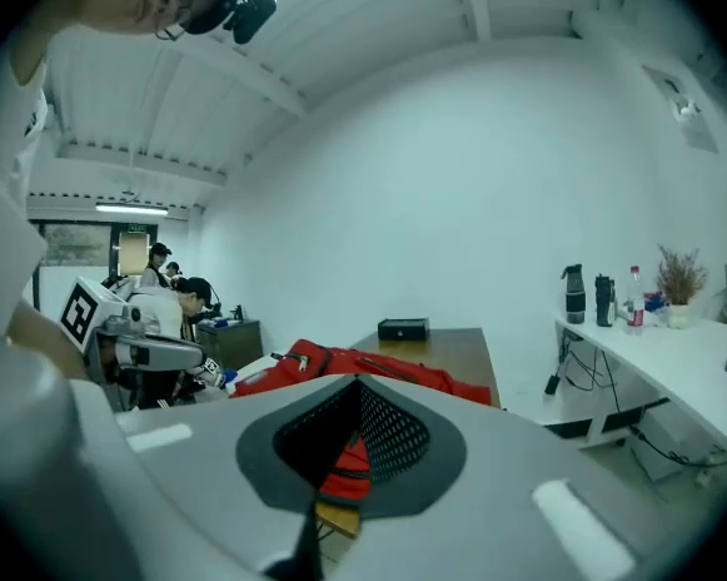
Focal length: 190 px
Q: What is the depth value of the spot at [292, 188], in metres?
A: ~1.486 metres
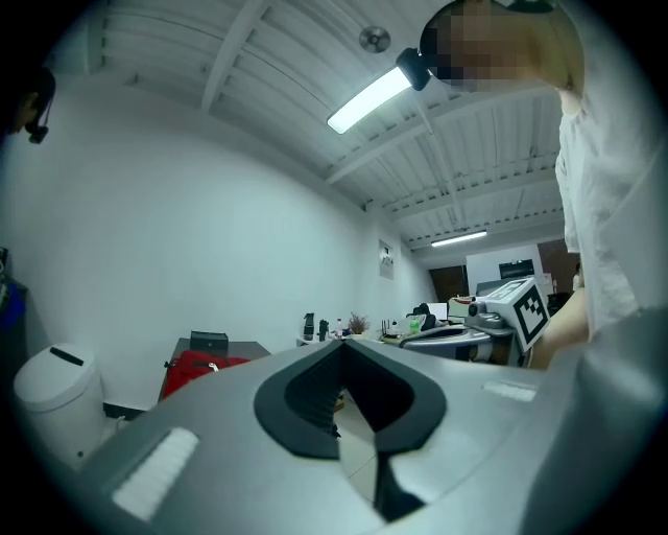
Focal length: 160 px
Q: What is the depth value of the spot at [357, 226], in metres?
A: ~2.365 metres
